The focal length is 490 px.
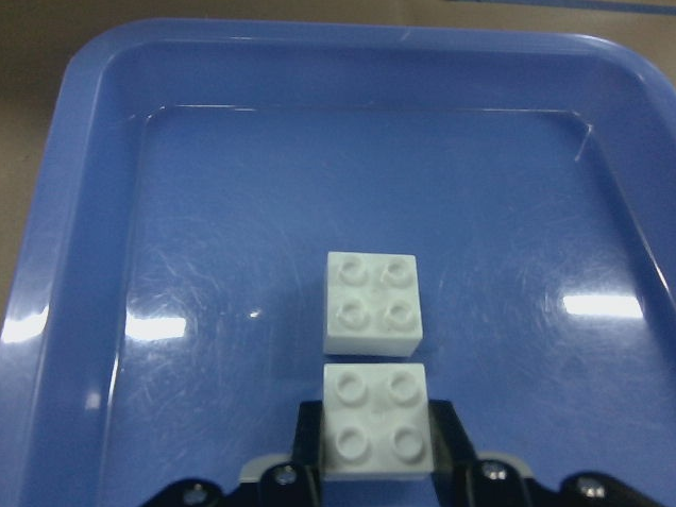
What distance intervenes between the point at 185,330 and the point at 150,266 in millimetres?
30

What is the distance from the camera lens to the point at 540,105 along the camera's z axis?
0.252 meters

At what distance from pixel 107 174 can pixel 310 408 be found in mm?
120

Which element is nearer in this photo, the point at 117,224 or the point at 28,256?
the point at 28,256

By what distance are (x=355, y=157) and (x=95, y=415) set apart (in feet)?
0.475

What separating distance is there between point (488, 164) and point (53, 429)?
0.200m

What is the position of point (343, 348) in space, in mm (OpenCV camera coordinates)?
(2, 33, 171)

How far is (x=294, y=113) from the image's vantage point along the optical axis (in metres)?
0.235

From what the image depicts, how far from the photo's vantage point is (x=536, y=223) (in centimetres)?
21.7

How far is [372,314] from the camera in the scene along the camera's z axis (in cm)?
16.7

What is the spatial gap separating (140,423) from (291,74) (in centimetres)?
15.7

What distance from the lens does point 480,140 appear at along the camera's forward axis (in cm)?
23.9

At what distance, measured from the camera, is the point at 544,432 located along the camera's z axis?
17.2 centimetres

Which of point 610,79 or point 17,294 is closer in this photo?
point 17,294

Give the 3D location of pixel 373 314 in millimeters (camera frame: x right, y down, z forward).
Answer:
(12, 20, 167)

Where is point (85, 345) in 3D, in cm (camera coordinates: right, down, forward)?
(-8.2, 3.0, 16.0)

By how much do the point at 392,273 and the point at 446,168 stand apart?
0.077 meters

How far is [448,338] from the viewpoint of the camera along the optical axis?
186mm

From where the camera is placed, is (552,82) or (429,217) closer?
(429,217)

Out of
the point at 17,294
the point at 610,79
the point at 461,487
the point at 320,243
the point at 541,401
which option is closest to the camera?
the point at 461,487

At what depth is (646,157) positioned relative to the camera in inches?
8.73

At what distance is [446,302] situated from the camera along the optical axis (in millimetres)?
194

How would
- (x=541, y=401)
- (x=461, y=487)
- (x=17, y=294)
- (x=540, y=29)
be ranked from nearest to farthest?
(x=461, y=487), (x=17, y=294), (x=541, y=401), (x=540, y=29)
